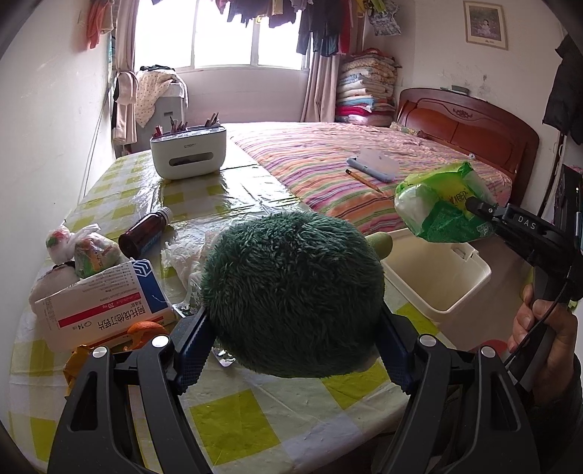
the dark green plush toy at x=292, y=303 depth value (cm) = 8
farther from viewpoint the bin at x=441, y=280 vs the checked tablecloth at x=225, y=422 = bin
closest between the white medicine box at x=105, y=303 and the white desk organiser at x=189, y=153 = white medicine box
3D distance between the checked tablecloth at x=225, y=422 and the white medicine box at x=105, y=303 (cm) = 16
range the bin at x=441, y=280 to the white desk organiser at x=189, y=153 (cm) = 64
camera range to the surface at x=438, y=239 (cm) = 25
farther of the surface at x=238, y=332 and the surface at x=309, y=393 = surface at x=309, y=393
the surface at x=346, y=79 depth (cm) = 243
